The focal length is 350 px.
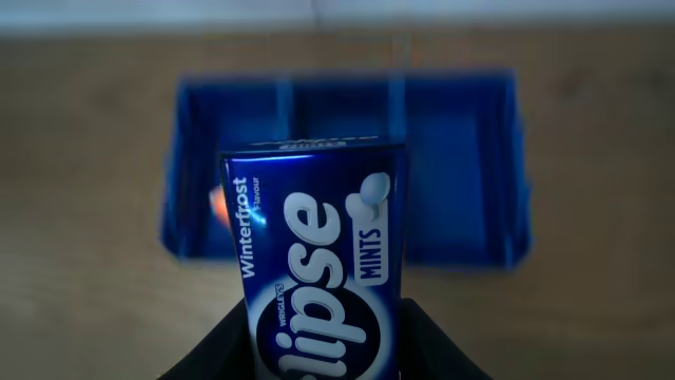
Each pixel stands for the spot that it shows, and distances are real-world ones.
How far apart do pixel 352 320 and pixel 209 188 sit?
305mm

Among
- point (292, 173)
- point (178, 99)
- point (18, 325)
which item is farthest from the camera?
point (18, 325)

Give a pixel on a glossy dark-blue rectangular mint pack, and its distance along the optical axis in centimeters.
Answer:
(315, 253), 6.2 centimeters

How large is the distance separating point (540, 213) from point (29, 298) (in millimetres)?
522

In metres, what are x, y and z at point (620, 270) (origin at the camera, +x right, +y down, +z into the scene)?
(0.266, 0.072, 0.319)

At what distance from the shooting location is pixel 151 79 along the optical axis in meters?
0.40

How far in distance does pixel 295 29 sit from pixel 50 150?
31.3 centimetres

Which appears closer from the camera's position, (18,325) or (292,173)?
(292,173)

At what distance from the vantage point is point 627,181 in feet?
1.11

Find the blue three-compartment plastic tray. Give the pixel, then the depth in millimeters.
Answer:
[463, 158], 349 millimeters

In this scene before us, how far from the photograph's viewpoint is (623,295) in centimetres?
31.4

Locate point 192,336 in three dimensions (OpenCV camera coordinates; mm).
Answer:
(-138, 138, 331)

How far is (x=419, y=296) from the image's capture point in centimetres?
32.6

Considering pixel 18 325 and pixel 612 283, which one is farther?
pixel 18 325

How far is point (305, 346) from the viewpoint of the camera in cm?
6.4

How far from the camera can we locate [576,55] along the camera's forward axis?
0.37 m

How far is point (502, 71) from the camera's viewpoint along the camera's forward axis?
374 millimetres

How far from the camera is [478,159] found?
1.136ft

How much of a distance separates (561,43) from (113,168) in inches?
20.17
